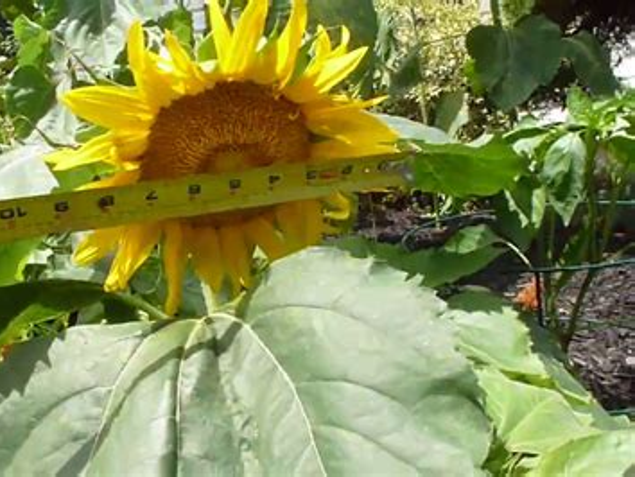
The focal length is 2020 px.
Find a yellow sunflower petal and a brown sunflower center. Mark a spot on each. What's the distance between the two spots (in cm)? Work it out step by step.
Yellow sunflower petal: pixel (174, 264), depth ≈ 128.4 cm
Brown sunflower center: pixel (225, 137), depth ≈ 127.8 cm
Difference in the image plane ≈ 8.7 cm
Depth difference = 128.4 − 127.8 = 0.6 cm
Distance = √(difference in the image plane² + depth difference²) = √(8.7² + 0.6²) = 8.7 cm
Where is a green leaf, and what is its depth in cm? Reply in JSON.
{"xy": [436, 259], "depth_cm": 144.6}
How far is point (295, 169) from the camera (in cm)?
127.9
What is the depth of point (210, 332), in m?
1.21
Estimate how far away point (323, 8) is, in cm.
148.6
